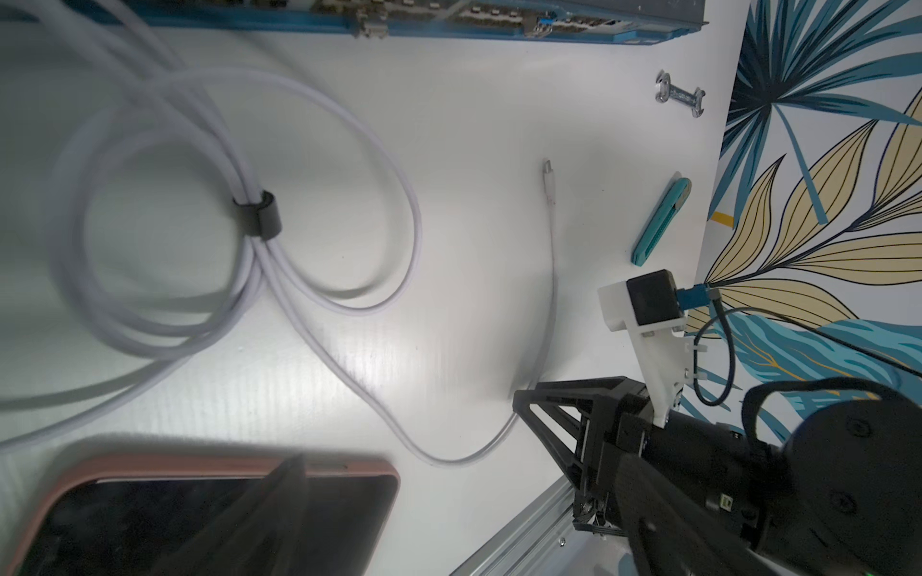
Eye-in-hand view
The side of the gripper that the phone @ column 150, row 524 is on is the left.
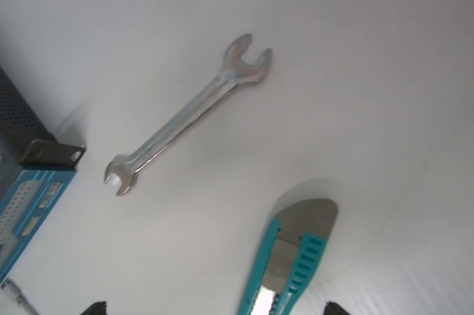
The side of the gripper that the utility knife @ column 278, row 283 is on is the right.
